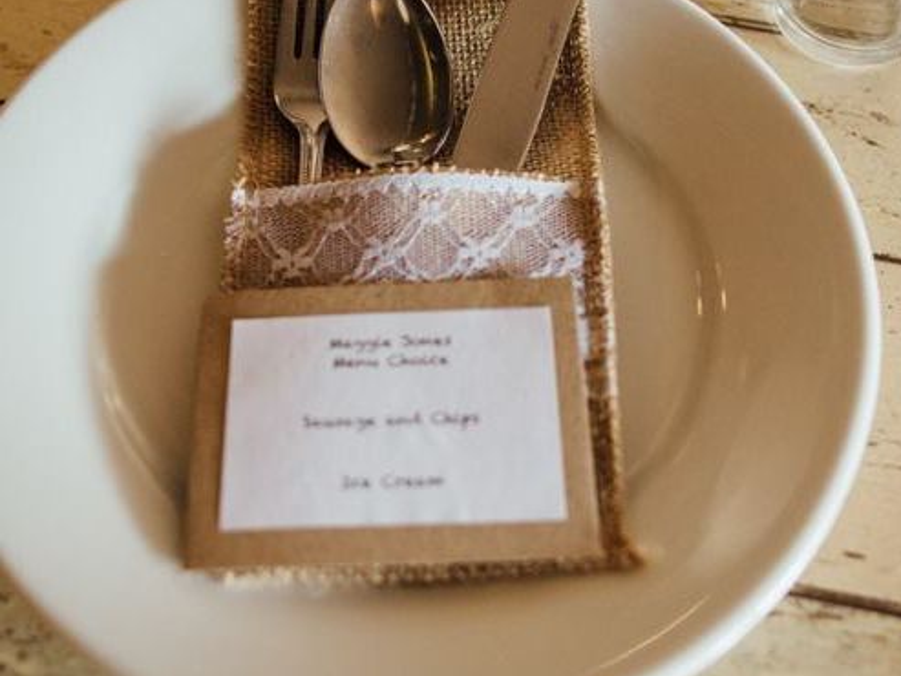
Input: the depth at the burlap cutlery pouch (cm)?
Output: Around 42.7 centimeters.
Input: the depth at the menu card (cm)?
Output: Around 40.3 centimeters.
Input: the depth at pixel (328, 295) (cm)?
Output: Around 41.7 centimeters.
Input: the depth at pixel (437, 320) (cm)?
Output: Around 41.7 centimeters.
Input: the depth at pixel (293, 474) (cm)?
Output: Around 39.7 centimeters.
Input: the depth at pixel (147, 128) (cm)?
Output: Around 44.9 centimeters.
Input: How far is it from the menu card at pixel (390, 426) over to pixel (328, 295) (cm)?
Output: 3.8 centimeters or so.
